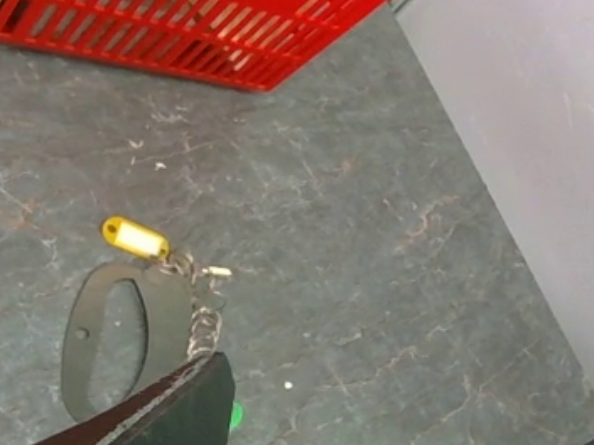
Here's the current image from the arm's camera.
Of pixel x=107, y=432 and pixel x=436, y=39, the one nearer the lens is pixel x=107, y=432.
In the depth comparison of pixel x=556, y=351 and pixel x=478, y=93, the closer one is pixel x=556, y=351.
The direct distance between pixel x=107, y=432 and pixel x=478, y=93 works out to 988 mm.
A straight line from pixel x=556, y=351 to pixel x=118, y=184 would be 545 mm long.
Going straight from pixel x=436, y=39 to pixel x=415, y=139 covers 246 mm.
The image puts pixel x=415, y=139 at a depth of 911 mm.
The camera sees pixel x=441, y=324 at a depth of 726 mm.
